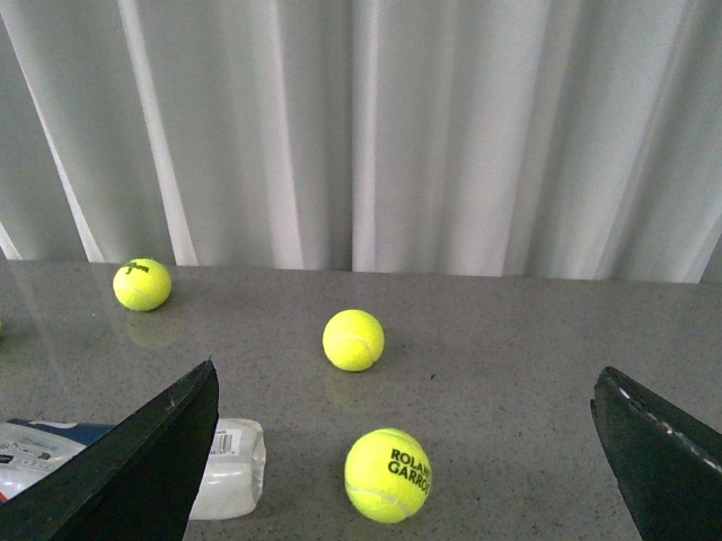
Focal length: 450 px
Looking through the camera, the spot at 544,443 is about 0.422 meters away.
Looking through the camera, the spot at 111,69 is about 0.587 meters away.
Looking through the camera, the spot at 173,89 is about 0.564 meters away.
